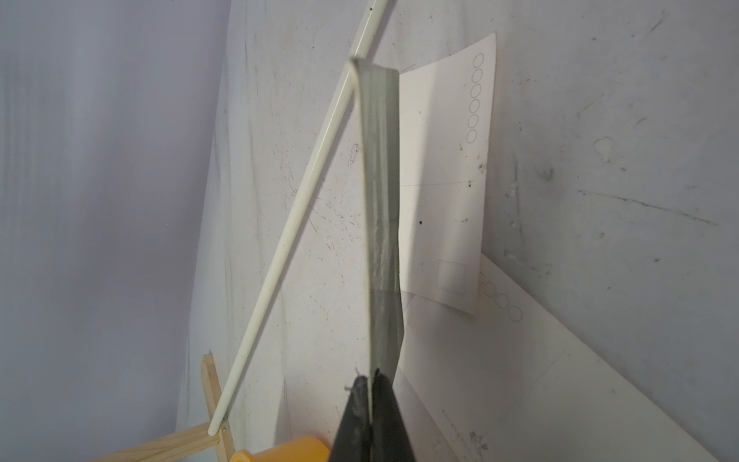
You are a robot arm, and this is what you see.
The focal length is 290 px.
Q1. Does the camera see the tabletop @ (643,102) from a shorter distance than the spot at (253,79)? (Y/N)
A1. Y

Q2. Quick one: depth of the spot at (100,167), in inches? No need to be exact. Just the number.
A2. 19

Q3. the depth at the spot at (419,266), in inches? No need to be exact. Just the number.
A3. 7

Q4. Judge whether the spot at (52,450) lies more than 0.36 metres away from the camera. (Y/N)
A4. Y

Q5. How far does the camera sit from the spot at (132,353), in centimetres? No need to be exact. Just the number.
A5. 59

